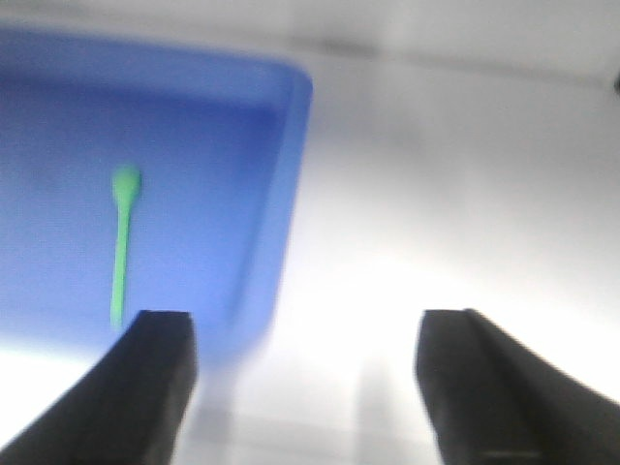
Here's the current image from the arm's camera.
Which is nearest the camera out of pixel x=252, y=300 and pixel x=114, y=168? Pixel x=252, y=300
Let me know the depth of pixel x=569, y=221. A rough figure will do. 32cm
Distance of pixel x=25, y=449 from the lens? A rough figure will do. 7cm
Find the distance between pixel x=114, y=168 and pixel x=252, y=300. A rough figure will do. 15cm
Looking at this photo, what's the depth of pixel x=436, y=52? A rough figure will do. 45cm
what is distance of pixel x=588, y=46 to the camera
A rough figure will do. 42cm
What's the range from the camera to pixel x=246, y=87? A rough figure will do. 37cm
What is the distance between pixel x=436, y=52 and pixel x=588, y=46, measured point to point? A rough figure will do. 13cm
